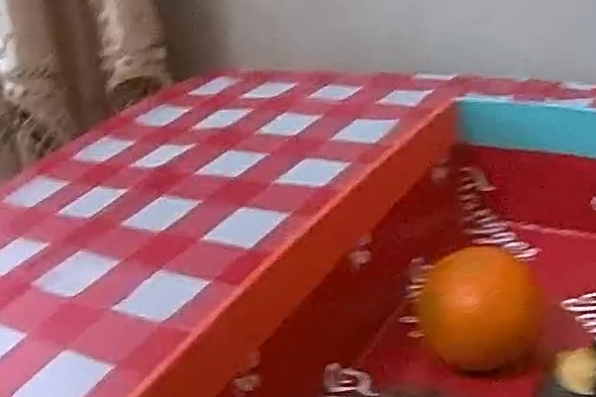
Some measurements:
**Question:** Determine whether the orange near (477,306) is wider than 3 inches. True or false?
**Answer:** false

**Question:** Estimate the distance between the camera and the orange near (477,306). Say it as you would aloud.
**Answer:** nine inches

